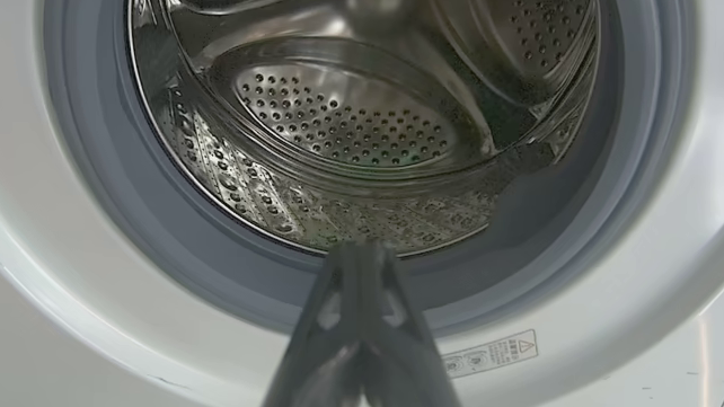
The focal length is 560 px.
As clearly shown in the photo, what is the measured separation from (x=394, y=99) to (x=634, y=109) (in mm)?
446

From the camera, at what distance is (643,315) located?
1.178 ft

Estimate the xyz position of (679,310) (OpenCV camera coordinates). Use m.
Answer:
(0.201, 0.068, 0.345)

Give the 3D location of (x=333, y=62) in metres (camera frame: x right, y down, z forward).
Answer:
(-0.036, -0.174, 0.697)

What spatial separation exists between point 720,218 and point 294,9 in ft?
1.664

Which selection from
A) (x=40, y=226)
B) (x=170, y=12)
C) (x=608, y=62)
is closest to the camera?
(x=608, y=62)

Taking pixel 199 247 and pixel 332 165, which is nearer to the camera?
pixel 199 247

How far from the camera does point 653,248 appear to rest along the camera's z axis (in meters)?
0.338

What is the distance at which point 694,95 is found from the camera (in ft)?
0.955

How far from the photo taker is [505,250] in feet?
1.251

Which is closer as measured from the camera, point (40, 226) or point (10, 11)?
point (10, 11)

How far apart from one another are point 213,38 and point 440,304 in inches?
18.76

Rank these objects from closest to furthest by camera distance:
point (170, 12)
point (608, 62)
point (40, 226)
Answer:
1. point (608, 62)
2. point (40, 226)
3. point (170, 12)

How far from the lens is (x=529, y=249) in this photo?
35.9 centimetres

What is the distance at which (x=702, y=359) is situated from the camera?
0.359 meters

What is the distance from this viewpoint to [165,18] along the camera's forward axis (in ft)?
2.196

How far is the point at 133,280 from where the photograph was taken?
391 mm

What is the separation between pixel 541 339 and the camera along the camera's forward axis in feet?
1.265

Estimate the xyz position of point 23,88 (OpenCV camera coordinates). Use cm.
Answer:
(-19.6, -6.6, 32.4)

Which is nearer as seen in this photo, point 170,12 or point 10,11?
point 10,11

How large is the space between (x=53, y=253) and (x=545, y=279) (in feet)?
1.085

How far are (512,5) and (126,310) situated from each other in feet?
1.691

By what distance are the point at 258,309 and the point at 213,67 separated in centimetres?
41.9
